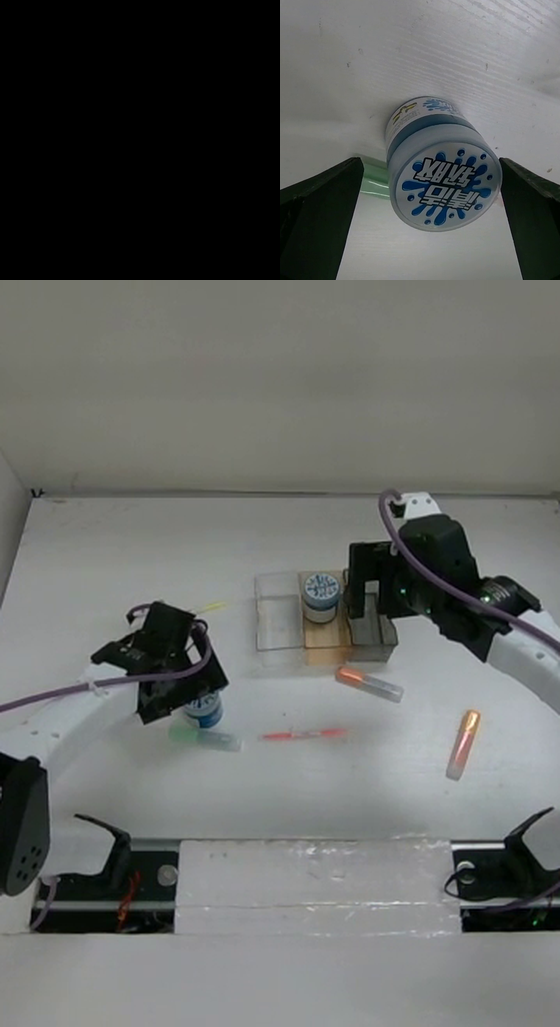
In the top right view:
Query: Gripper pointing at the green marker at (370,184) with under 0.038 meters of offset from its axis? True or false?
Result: False.
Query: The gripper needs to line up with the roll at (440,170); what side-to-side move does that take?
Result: Right by 0.007 meters.
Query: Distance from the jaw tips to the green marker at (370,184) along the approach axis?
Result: 0.011 meters.
